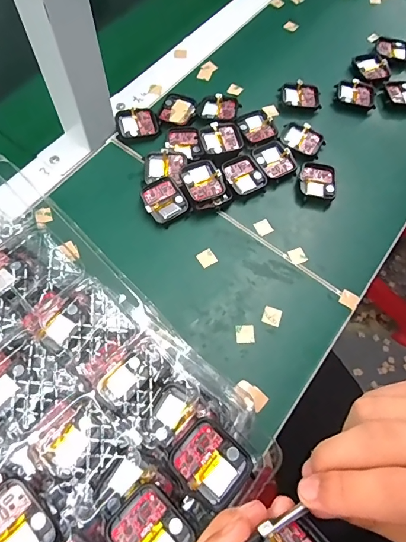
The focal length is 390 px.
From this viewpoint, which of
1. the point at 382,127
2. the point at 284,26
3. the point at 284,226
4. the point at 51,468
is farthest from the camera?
the point at 284,26

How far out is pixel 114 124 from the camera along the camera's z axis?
408 millimetres

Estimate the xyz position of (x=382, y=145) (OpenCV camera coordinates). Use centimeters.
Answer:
(20.2, -14.1, 43.7)

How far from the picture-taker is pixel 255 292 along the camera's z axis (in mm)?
355

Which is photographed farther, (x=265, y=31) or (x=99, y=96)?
(x=265, y=31)

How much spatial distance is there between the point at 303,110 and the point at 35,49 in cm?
28.3

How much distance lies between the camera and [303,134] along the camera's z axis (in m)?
0.421

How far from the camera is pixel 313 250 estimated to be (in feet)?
1.243

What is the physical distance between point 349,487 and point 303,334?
173 mm

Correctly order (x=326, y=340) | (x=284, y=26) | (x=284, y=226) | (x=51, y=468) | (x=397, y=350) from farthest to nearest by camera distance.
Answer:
(x=397, y=350) > (x=284, y=26) > (x=284, y=226) > (x=326, y=340) > (x=51, y=468)

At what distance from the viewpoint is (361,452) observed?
0.612ft

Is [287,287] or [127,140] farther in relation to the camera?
[127,140]

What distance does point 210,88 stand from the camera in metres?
0.451

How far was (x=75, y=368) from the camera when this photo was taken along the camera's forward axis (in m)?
0.252

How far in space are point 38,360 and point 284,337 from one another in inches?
7.82

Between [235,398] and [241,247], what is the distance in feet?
0.505

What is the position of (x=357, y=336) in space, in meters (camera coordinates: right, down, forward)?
(0.433, 0.183, 1.116)

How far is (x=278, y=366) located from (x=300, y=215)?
15.4 centimetres

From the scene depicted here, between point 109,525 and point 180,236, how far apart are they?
23.3cm

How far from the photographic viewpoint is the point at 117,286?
359 mm

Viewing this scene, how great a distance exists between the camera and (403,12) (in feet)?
1.733

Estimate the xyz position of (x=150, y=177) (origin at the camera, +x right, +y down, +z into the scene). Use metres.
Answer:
(-0.053, -0.095, 0.392)

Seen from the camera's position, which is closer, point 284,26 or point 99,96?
point 99,96
